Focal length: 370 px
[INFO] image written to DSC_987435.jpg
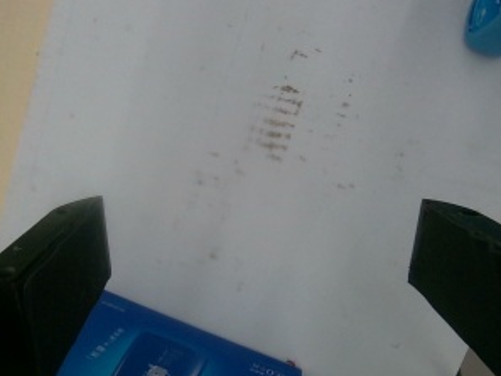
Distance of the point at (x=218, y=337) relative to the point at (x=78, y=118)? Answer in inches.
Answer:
10.7
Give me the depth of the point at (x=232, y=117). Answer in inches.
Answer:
14.2
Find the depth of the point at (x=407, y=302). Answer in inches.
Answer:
14.1
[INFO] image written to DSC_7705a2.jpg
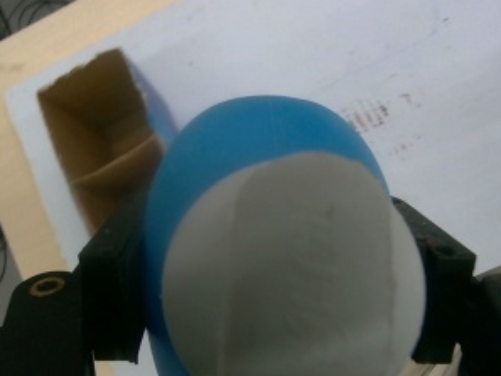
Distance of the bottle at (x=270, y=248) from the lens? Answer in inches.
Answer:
2.4
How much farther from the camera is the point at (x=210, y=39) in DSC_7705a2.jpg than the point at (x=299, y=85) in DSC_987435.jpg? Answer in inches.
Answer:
6.1
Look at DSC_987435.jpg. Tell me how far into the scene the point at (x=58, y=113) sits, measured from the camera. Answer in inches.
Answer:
14.8
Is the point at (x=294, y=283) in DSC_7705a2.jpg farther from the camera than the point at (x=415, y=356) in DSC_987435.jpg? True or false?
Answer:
false
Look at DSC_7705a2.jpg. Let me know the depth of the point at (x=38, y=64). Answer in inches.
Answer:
20.7
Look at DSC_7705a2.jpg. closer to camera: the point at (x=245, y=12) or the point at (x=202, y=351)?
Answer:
point at (x=202, y=351)
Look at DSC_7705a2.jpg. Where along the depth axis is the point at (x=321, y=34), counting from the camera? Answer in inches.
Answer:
19.7
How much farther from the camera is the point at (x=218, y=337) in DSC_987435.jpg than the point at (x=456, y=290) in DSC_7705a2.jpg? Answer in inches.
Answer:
11.5
